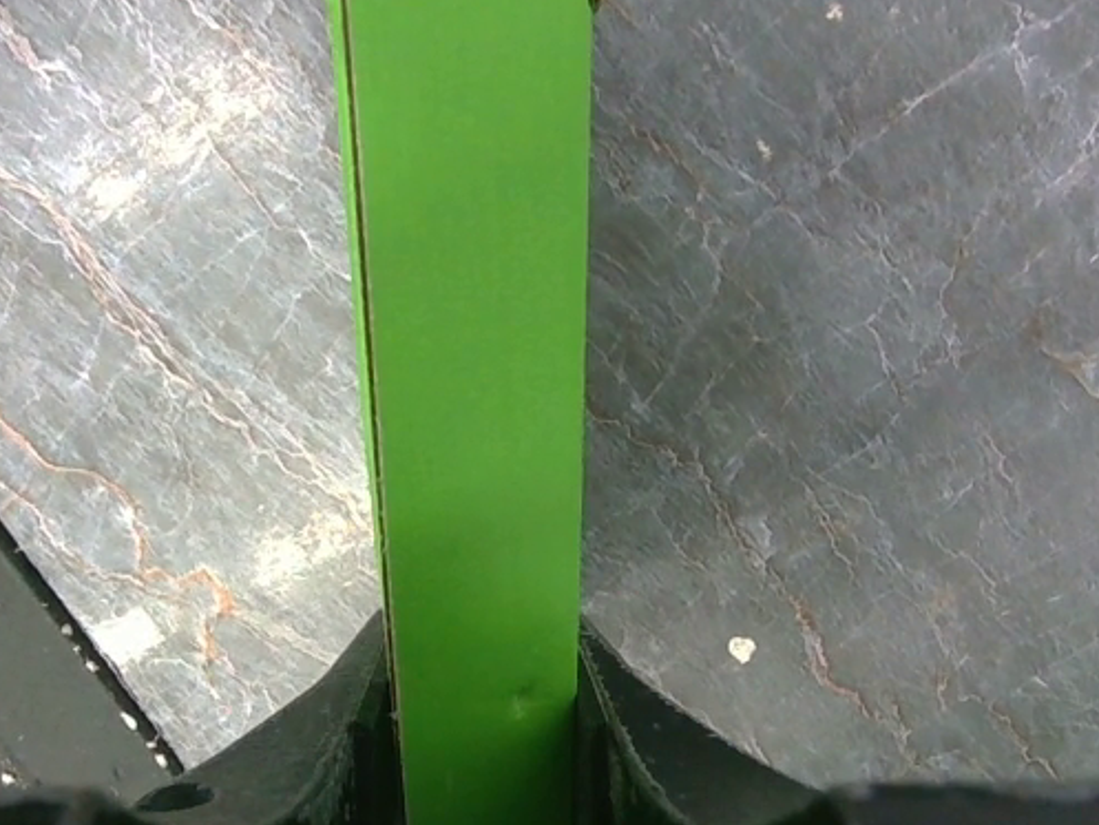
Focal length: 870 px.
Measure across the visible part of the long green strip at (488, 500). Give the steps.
True size ≈ 2.3 cm
Edges: (377, 510), (579, 492)
Apparent size = √((579 - 377)² + (510 - 492)²) = 203 px
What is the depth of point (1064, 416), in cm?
18.4
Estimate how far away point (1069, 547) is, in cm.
19.4
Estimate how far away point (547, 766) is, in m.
0.110
